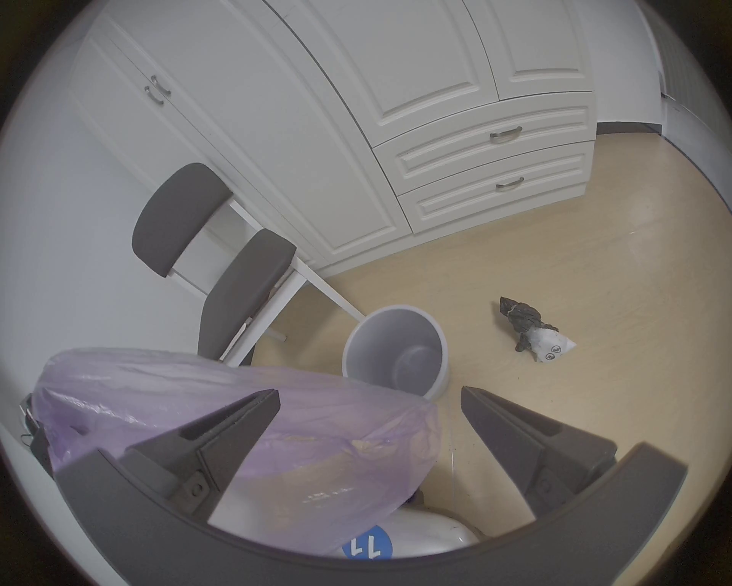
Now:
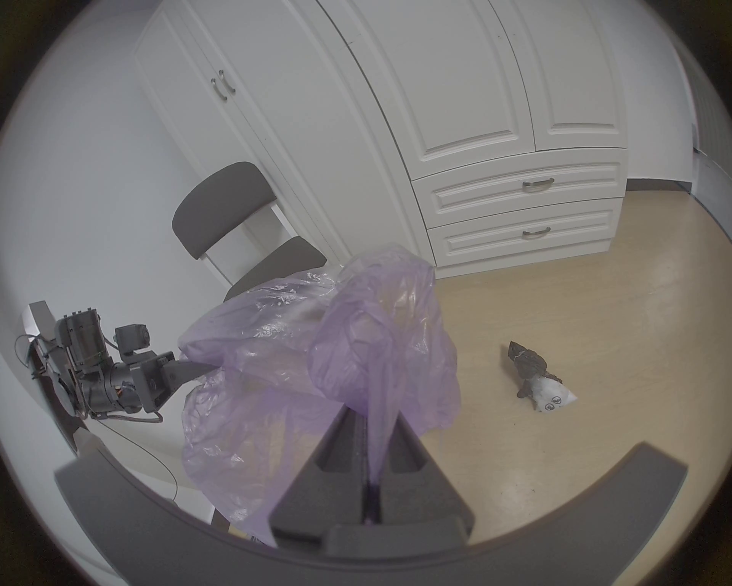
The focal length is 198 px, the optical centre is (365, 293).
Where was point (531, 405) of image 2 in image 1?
[531, 357]
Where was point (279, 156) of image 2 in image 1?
[228, 149]
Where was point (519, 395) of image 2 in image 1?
[518, 349]
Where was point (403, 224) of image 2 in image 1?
[371, 195]
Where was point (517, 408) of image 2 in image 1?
[518, 362]
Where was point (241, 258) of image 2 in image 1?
[212, 264]
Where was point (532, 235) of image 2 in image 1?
[506, 187]
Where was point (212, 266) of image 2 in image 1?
[182, 279]
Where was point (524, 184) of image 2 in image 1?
[491, 136]
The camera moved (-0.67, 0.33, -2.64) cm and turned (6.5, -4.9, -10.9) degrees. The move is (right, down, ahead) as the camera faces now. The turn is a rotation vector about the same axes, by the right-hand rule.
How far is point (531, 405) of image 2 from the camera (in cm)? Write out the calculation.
Same point in image 1: (531, 357)
Lens distortion: too large to triangulate
Estimated depth ~ 38.3 cm
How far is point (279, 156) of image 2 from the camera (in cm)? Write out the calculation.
Same point in image 1: (228, 149)
Lens distortion: too large to triangulate
Estimated depth ~ 56.3 cm
